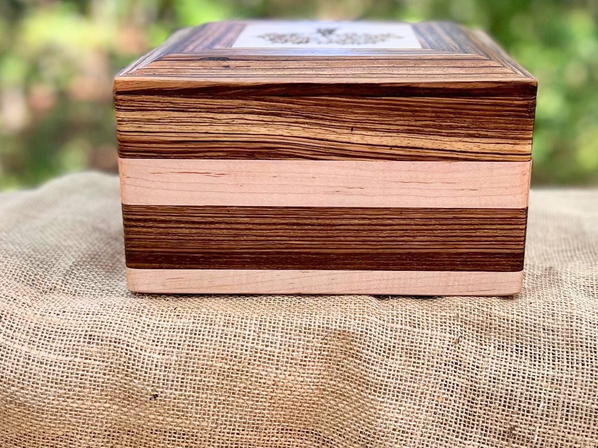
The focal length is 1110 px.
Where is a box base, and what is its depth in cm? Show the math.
Position in the image: (324, 280)
Endpoints: (130, 280), (518, 283)
Span in pixels = √((518 - 130)² + (283 - 280)²) = 388 px
Physical span ≈ 20.8 cm
Distance from the camera = focal length · physical span / span in pixels = 1110 · 20.8 / 388 = 59.5 cm
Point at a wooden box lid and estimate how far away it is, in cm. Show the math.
Position in the image: (324, 56)
Endpoints: (118, 76), (521, 67)
Span in pixels = √((521 - 118)² + (76 - 67)²) = 403 px
Physical span ≈ 21.5 cm
Distance from the camera = focal length · physical span / span in pixels = 1110 · 21.5 / 403 = 59.2 cm
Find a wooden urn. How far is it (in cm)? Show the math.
Position in the image: (326, 159)
Endpoints: (120, 159), (529, 162)
Span in pixels = √((529 - 120)² + (162 - 159)²) = 409 px
Physical span ≈ 21.1 cm
Distance from the camera = focal length · physical span / span in pixels = 1110 · 21.1 / 409 = 57.3 cm
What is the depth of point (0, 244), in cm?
63.9
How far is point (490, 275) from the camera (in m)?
0.59
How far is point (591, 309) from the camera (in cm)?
59.1
